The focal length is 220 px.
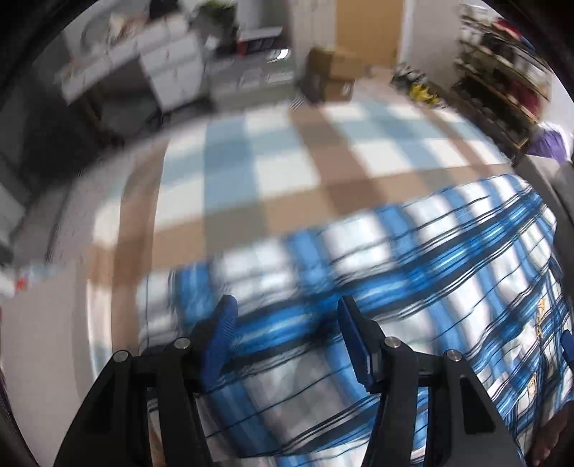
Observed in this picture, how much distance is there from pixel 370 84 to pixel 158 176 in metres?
1.644

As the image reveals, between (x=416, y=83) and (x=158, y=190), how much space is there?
1.748 meters

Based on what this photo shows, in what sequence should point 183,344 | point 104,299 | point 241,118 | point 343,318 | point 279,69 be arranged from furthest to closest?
point 279,69
point 241,118
point 104,299
point 343,318
point 183,344

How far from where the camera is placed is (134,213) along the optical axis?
209mm

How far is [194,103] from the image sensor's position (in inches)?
44.10

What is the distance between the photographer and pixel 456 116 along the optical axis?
0.911 ft

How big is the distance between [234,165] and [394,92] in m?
1.588

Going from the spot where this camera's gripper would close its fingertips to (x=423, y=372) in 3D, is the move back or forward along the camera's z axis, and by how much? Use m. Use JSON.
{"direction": "back", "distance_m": 0.077}

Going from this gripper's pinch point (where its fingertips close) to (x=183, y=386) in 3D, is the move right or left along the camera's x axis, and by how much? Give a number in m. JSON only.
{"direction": "left", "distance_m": 0.028}

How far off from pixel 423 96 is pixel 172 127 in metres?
1.627

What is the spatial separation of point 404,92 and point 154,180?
1.702 metres

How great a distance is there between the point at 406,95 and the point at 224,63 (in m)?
1.229

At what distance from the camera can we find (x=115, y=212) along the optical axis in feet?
0.691

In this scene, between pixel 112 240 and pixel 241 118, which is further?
pixel 241 118

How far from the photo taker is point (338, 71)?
2.802 ft

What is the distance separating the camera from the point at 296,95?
3.479 feet

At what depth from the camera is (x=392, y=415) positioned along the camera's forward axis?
0.037 meters

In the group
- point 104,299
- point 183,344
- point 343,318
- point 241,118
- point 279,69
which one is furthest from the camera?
point 279,69

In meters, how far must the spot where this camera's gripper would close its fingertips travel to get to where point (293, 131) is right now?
0.213

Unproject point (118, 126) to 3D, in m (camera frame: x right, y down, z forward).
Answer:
(-1.154, -0.812, 1.029)

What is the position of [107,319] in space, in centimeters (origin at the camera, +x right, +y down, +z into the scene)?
(-17.0, 7.2, 15.1)

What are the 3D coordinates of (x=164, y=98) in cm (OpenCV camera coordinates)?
(-77.1, -91.9, 101.4)

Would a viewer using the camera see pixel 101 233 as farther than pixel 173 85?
No

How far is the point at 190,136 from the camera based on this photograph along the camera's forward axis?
26.7cm

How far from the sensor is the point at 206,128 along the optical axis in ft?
0.895

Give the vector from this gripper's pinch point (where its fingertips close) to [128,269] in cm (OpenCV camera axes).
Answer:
(-15.4, -1.0, 4.5)

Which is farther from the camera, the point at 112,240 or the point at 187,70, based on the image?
the point at 187,70
